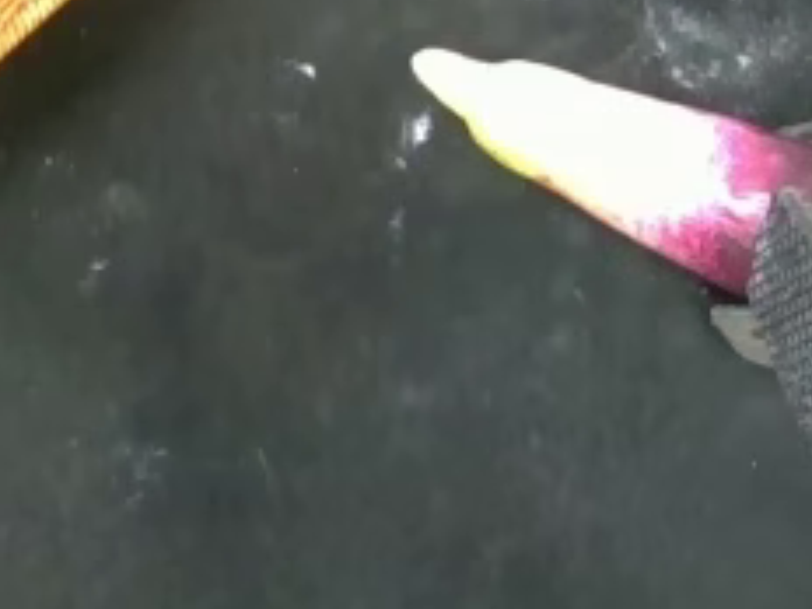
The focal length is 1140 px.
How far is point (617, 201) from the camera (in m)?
0.284
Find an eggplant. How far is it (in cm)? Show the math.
Position in the image: (684, 183)
Opposite edges: (699, 275), (741, 123)
Apparent span = sqrt((741 - 699)^2 + (275 - 123)^2) = 158 px
Actual span ≈ 3.9 cm
Depth = focal length * actual span / apparent span = 1140 * 3.9 / 158 = 28.1 cm
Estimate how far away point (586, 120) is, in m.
0.288
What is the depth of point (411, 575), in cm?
28.1
